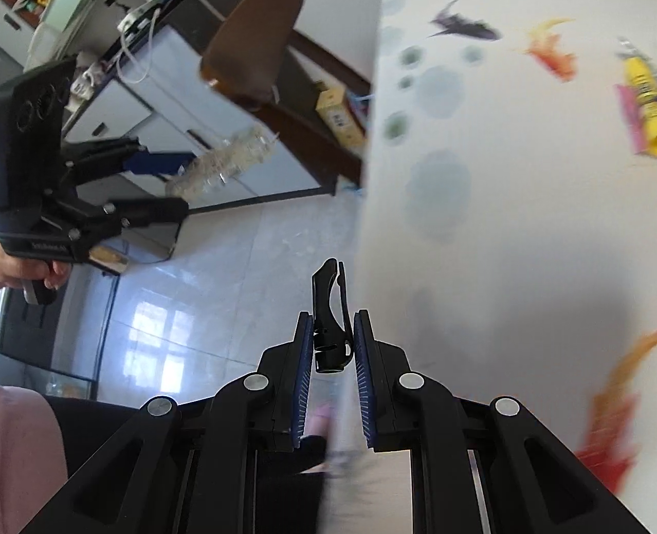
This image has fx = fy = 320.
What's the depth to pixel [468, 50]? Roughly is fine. 0.24 metres.
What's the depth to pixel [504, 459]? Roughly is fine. 0.05 metres.
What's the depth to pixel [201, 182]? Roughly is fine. 0.19 metres.
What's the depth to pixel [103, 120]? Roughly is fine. 0.85 metres.
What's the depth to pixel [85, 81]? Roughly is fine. 0.75 metres.
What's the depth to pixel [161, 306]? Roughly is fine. 1.54 metres.
